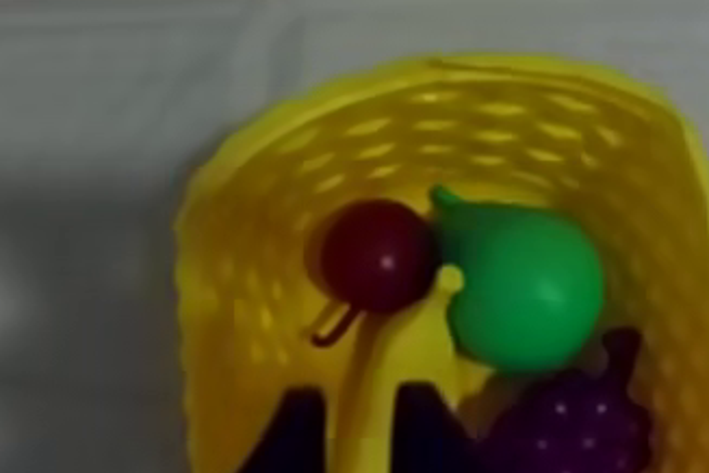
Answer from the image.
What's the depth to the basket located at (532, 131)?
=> 12.7 in
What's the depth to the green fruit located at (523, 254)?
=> 12.5 in
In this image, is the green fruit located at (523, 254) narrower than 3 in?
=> Yes
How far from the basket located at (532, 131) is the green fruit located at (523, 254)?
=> 1.9 in
